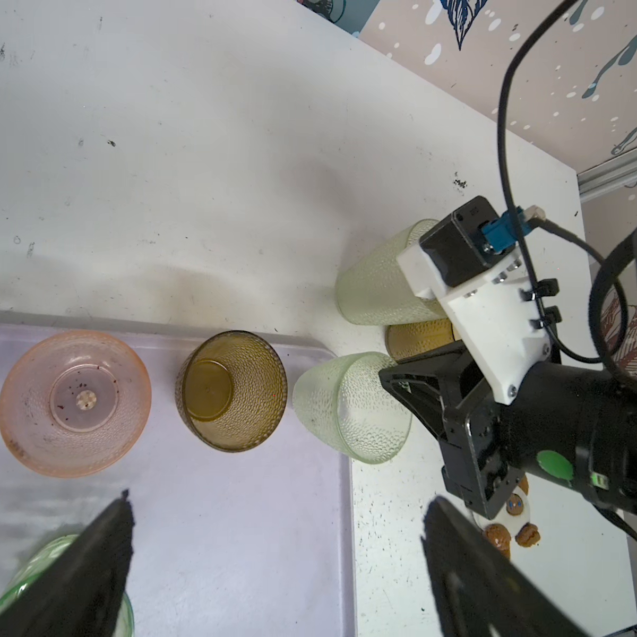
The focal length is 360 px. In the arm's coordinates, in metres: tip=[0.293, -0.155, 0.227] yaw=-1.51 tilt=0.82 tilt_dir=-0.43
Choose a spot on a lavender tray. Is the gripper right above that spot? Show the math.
Lavender tray: at (238, 551)
Where the gripper would land: (149, 442)
Error right in the image ≈ 0.076 m
Error up in the image ≈ -0.082 m
Image right, in the arm's axes = (cos(yaw), sin(yaw)) = (cos(-1.51), sin(-1.51)) = (0.061, -0.998)
Image up, in the arm's axes = (-sin(yaw), cos(yaw)) = (0.998, 0.061)
Move = error right * image right + error up * image up = 0.076 * (0.061, -0.998) + (-0.082) * (0.998, 0.061) = (-0.077, -0.081) m
Target = tip + move = (0.293, -0.155) + (-0.077, -0.081) = (0.216, -0.236) m
Distance to move = sqrt((-0.077)^2 + (-0.081)^2) = 0.112 m
Lined up (within 0.02 m)? 0.112 >= 0.02, so no
